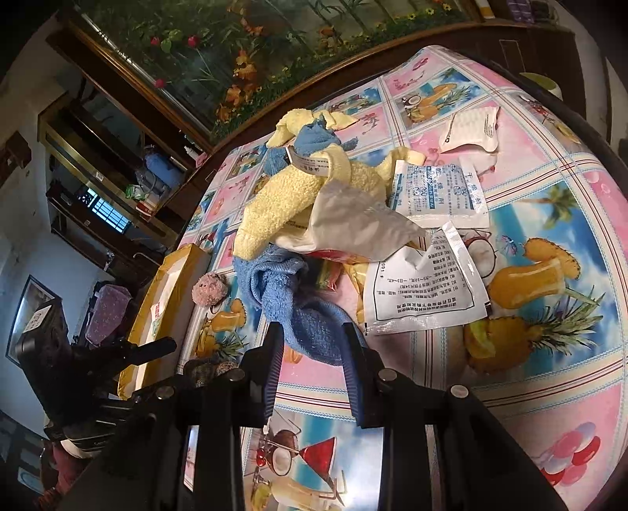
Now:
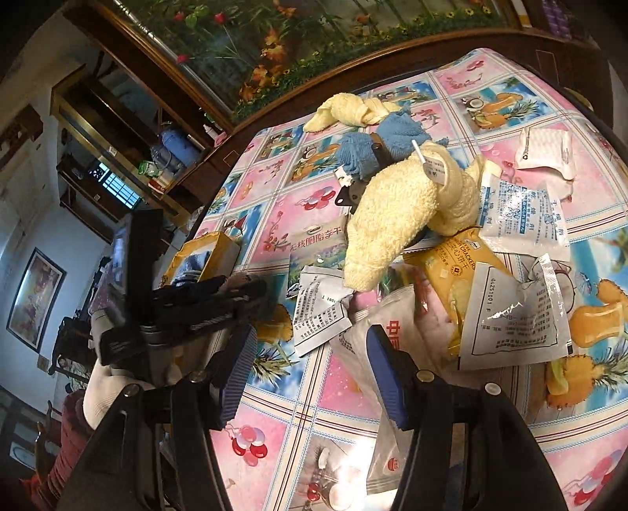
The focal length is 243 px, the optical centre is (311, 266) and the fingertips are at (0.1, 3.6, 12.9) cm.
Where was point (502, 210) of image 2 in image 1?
[409, 191]
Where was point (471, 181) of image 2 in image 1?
[365, 170]
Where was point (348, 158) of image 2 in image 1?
[270, 170]
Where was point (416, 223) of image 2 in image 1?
[295, 206]
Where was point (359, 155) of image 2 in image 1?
[276, 166]
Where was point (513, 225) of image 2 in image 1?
[422, 203]
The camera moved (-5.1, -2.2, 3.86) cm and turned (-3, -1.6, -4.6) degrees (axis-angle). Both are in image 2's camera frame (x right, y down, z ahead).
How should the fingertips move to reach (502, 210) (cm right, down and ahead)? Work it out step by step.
Match in image 1: (409, 191)
Lens distortion: too large to triangulate
Depth by eye ≈ 13.5 cm
Right of the camera ≈ 14.2 cm
Down from the camera ≈ -4.1 cm
From the fingertips = (right, down, depth) - fingertips = (14.2, -4.1, 13.5) - (0.1, 3.6, 12.9) = (14.1, -7.7, 0.6) cm
Between the fingers? no
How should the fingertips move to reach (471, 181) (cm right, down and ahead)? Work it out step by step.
Match in image 1: (365, 170)
Lens distortion: too large to triangulate
Depth by eye ≈ 12.1 cm
Right of the camera ≈ 10.1 cm
Down from the camera ≈ -5.3 cm
From the fingertips = (right, down, depth) - fingertips = (10.1, -5.3, 12.1) - (0.1, 3.6, 12.9) = (10.0, -8.9, -0.8) cm
Between the fingers? no
